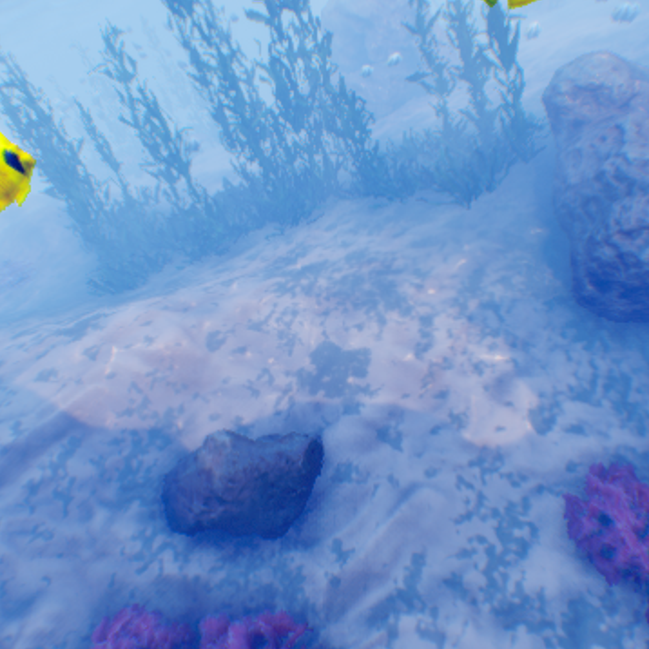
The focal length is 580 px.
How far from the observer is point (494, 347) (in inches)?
376

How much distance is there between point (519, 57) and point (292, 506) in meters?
22.7

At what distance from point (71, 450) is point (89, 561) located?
6.23 ft

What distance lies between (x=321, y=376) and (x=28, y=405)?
5.09 meters

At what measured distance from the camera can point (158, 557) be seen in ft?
26.5

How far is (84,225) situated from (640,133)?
15.3m

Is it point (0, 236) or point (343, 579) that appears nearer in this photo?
point (343, 579)

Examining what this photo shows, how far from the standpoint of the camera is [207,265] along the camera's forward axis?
1545 centimetres

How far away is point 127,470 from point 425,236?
7353mm

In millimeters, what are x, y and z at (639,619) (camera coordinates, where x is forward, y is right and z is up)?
(6550, 3553, -3339)

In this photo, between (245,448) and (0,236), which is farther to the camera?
(0,236)

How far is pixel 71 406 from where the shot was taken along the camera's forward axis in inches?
384

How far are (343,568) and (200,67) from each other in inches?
463

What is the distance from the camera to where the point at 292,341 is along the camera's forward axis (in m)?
10.4

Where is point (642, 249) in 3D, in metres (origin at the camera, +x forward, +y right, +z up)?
(8.76, 4.76, 1.12)

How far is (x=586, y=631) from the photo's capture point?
6.50m

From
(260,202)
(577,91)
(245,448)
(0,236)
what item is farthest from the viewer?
(0,236)

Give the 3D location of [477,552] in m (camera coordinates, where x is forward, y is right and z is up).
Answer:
(7.38, 1.95, -2.91)

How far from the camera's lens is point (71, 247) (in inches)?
795

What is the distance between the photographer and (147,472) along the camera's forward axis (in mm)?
8951

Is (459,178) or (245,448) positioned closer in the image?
(245,448)

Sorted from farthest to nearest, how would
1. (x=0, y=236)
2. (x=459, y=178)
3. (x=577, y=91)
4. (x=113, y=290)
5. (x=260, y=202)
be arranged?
(x=0, y=236) → (x=260, y=202) → (x=113, y=290) → (x=459, y=178) → (x=577, y=91)

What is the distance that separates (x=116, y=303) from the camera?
44.7 ft
